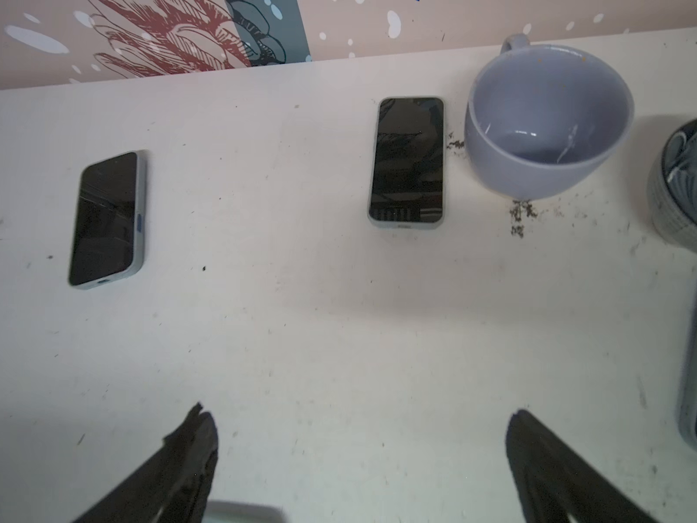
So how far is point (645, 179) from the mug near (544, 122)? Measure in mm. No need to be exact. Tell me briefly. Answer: Roughly 106 millimetres.
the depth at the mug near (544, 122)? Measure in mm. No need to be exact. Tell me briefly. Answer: 268 millimetres or so.
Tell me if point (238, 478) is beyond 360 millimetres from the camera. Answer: no
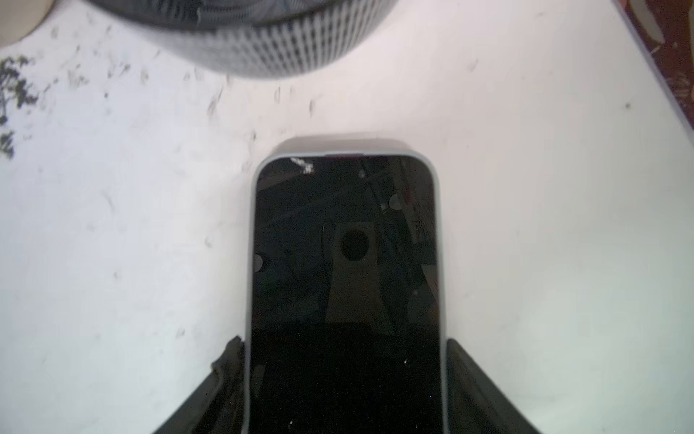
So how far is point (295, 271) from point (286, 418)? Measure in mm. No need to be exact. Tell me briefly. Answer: Roughly 47 millimetres.
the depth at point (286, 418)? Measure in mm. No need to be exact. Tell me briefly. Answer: 85 millimetres or so.
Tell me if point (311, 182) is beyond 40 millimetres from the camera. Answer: yes
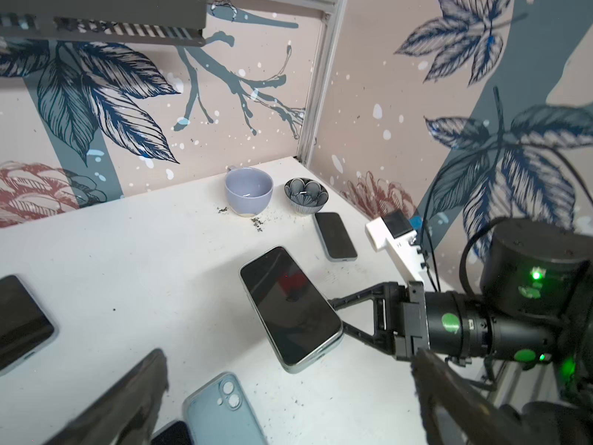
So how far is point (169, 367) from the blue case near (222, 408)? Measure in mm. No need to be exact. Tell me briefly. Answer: Roughly 95 millimetres.
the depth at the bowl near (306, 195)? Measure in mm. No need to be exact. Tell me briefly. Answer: 681 millimetres or so.
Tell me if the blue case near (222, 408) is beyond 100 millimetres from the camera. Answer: yes
